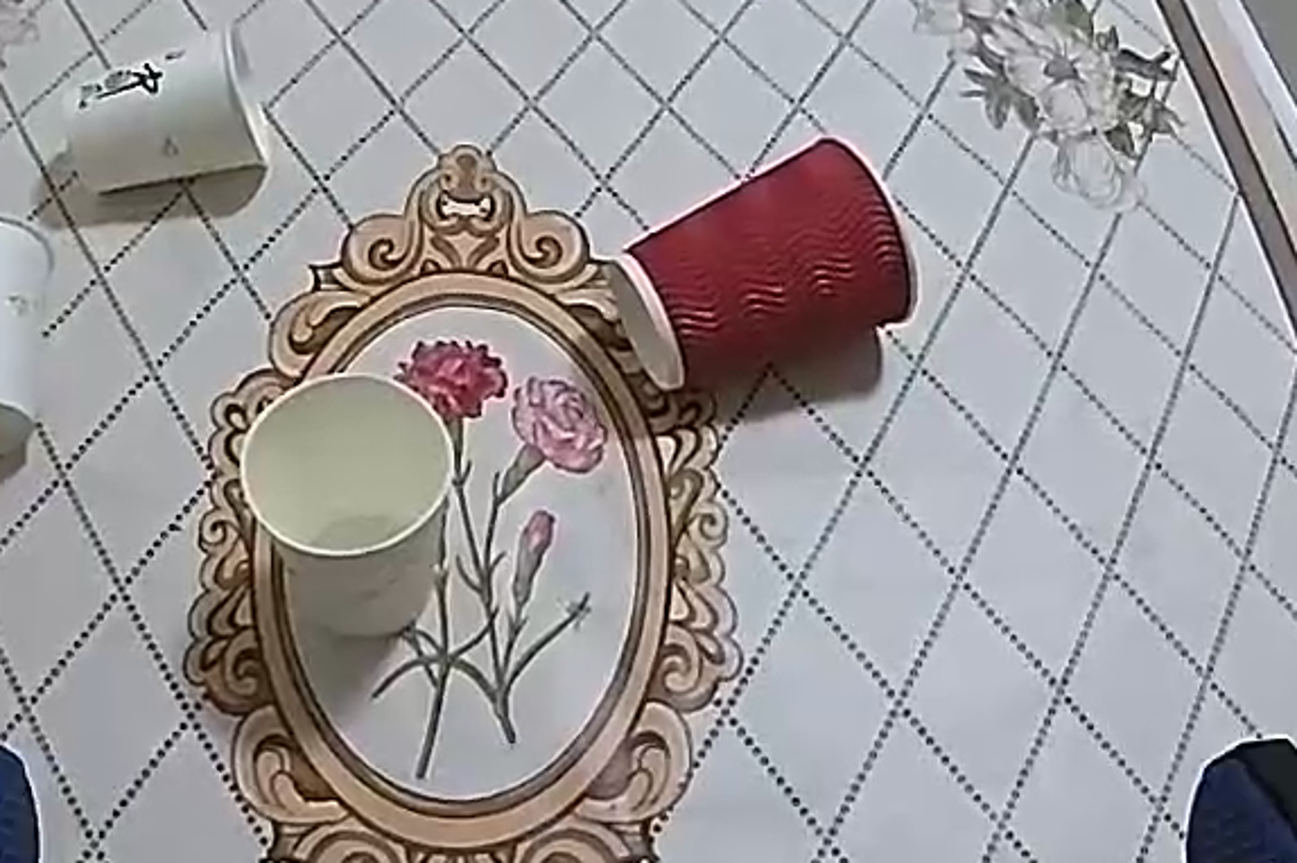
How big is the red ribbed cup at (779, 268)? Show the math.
Real size ~ 12.1 cm
Endpoints: (634, 336), (893, 216)
Size in the image = sqrt((893 - 634)**2 + (336 - 216)**2) = 285 px
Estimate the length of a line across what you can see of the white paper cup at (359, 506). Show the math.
Real size ~ 7.1 cm
Endpoints: (249, 506), (446, 506)
Size in the image = 446 - 249 = 197 px
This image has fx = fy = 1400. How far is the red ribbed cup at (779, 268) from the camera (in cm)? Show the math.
Depth = focal length * real size / size in the image = 1400 * 12.1 / 285 = 59.4 cm
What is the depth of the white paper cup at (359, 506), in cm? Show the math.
Depth = focal length * real size / size in the image = 1400 * 7.1 / 197 = 50.5 cm
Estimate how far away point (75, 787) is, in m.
0.501
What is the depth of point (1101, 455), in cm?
61.3
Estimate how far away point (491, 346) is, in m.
0.632
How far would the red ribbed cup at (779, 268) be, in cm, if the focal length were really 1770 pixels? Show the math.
Depth = focal length * real size / size in the image = 1770 * 12.1 / 285 = 75.1 cm
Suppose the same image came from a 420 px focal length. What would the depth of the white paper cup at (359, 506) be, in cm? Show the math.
Depth = focal length * real size / size in the image = 420 * 7.1 / 197 = 15.1 cm
